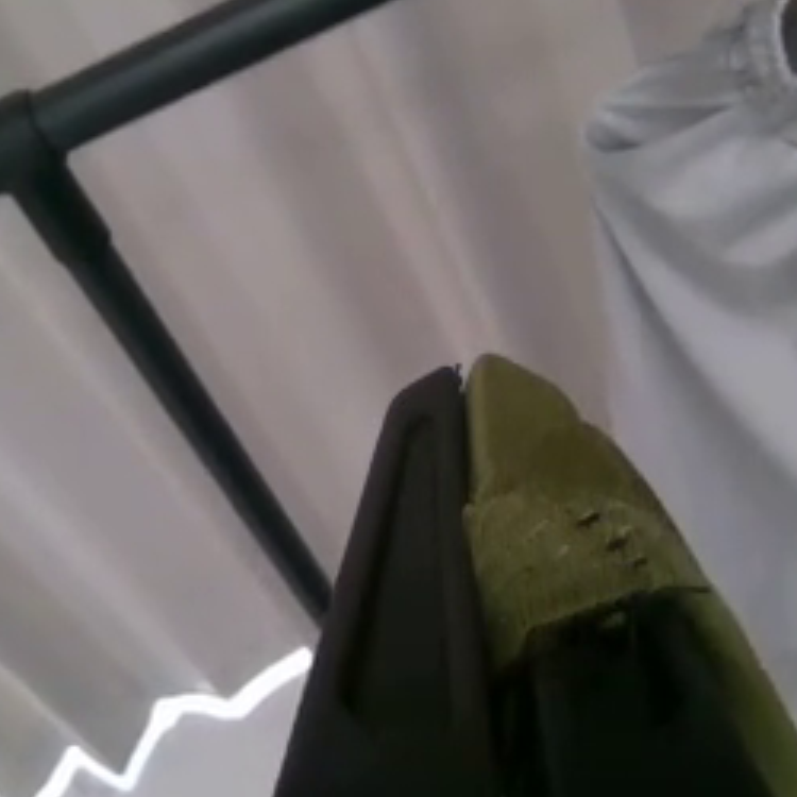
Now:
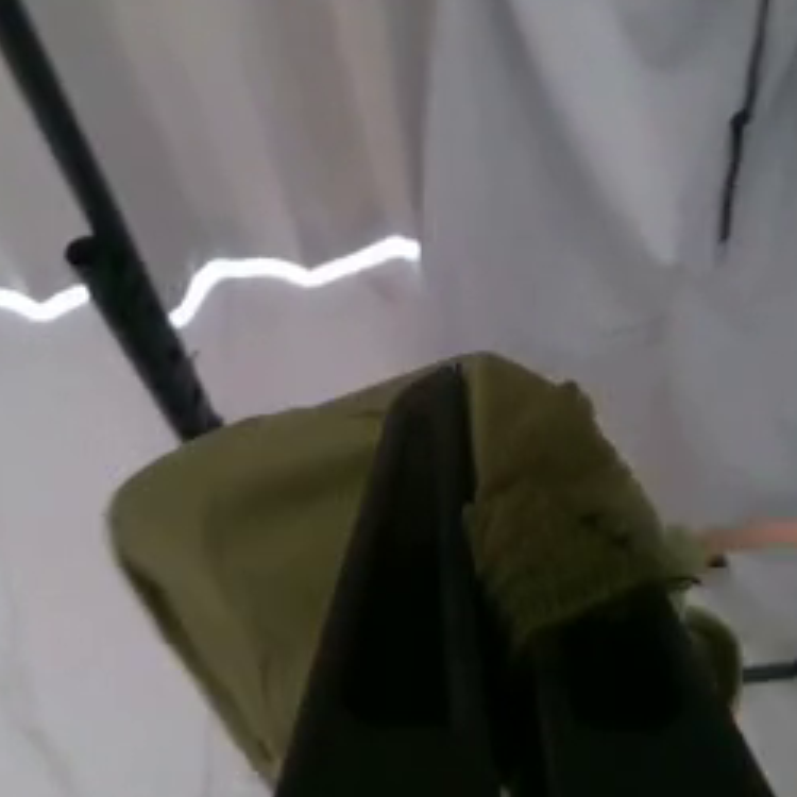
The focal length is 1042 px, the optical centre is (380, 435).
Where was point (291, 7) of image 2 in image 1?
[417, 376]
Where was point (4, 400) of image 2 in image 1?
out of view
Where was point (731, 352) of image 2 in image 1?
out of view
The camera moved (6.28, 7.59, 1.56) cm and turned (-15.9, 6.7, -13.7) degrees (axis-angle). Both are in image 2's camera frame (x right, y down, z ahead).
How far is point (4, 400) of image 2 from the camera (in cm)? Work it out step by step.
Match in image 1: out of view, so can't triangulate
Estimated depth ≈ 151.5 cm
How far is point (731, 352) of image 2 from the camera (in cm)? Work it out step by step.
Match in image 1: out of view, so can't triangulate
Estimated depth ≈ 69.6 cm
